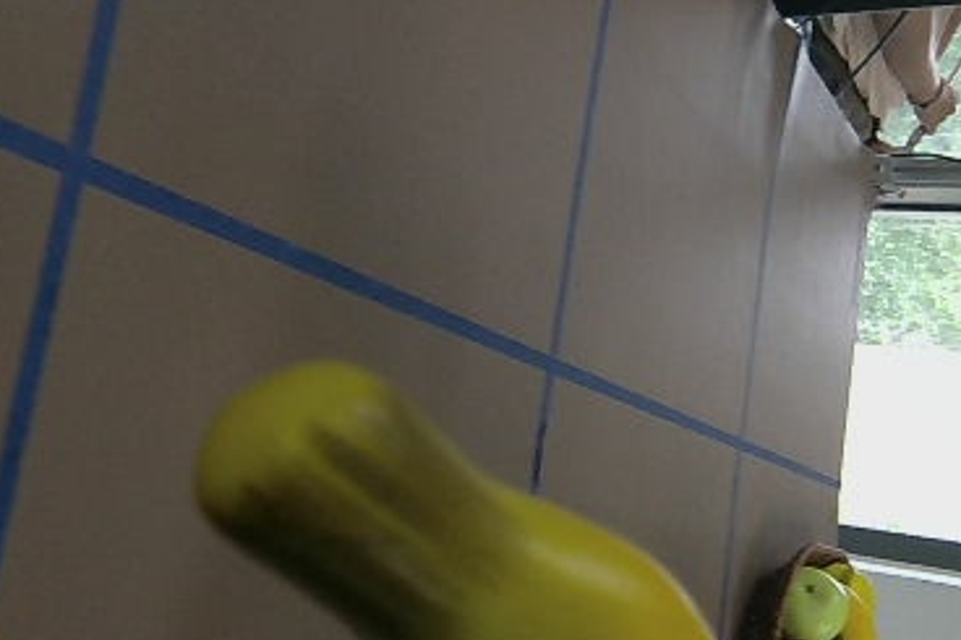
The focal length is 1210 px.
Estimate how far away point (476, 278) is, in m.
0.675
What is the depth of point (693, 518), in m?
1.002
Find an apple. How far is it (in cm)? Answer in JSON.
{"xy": [816, 602], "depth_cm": 113.4}
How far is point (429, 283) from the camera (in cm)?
63.5
